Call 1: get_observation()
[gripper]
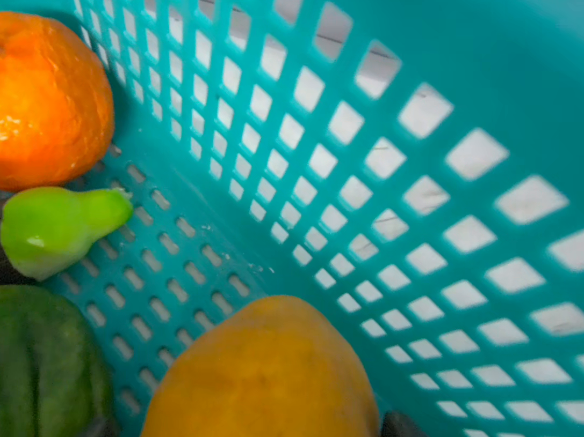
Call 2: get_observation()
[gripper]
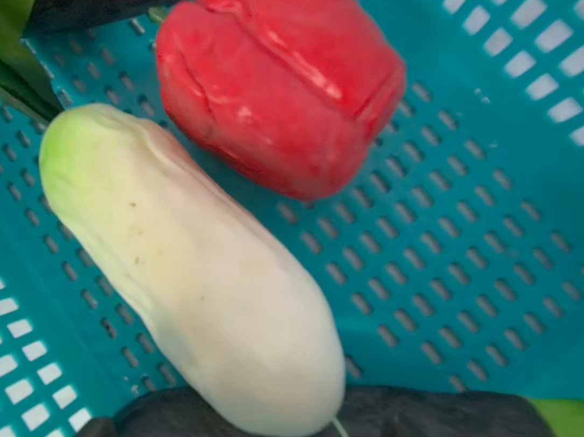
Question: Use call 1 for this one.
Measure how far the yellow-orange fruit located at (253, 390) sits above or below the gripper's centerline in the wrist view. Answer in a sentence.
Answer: In the tool frame, the up-or-down offset from the tool line to the yellow-orange fruit located at (253, 390) is 2.7 cm up.

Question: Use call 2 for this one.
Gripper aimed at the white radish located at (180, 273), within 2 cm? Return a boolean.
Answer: false

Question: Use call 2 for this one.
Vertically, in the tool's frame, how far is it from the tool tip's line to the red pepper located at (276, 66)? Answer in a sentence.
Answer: The gripper-frame vertical offset from the gripper line to the red pepper located at (276, 66) comes out to 8.0 cm up.

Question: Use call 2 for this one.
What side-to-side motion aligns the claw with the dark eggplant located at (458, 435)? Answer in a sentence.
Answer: Compared with the fingertips, the dark eggplant located at (458, 435) sits off to the side by 6.6 cm right.

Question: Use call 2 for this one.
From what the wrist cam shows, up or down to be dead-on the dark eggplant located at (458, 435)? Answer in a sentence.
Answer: For the fingers to point right at the dark eggplant located at (458, 435), the wrist-cam view says move down.

